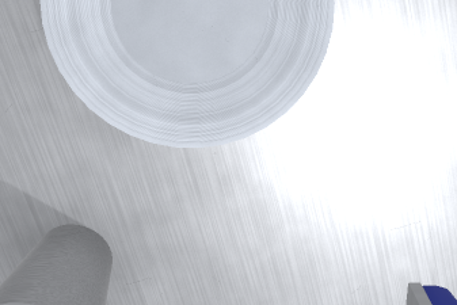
Q: Measured only along the gripper's pointing direction, how far away from the fingertips is the plate at (187, 0)?
[A] 0.134 m
[B] 0.240 m
A: [B]
Q: Forward gap along the tool axis between gripper tips and the spot at (212, 174)?
[A] 0.249 m
[B] 0.515 m
A: [A]
Q: As the gripper's camera sees it, which way, up or down, to aim at the plate at (187, 0)?
[A] down
[B] up
A: [B]
